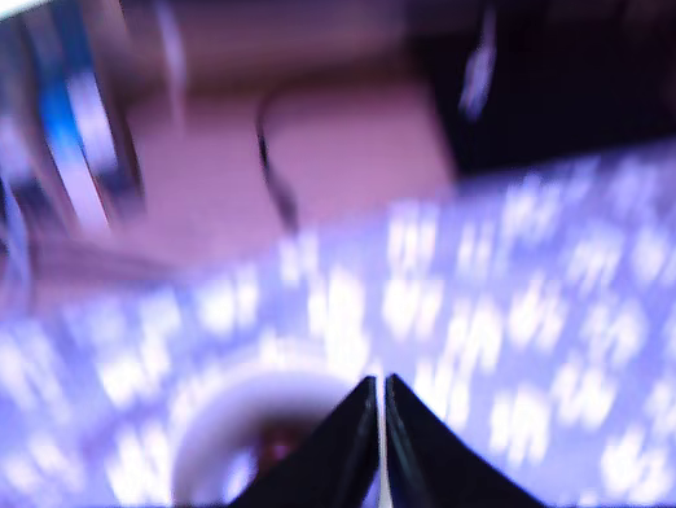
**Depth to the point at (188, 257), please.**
~35.9 cm

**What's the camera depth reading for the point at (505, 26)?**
~46.3 cm

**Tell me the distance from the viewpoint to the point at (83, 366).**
~30.6 cm

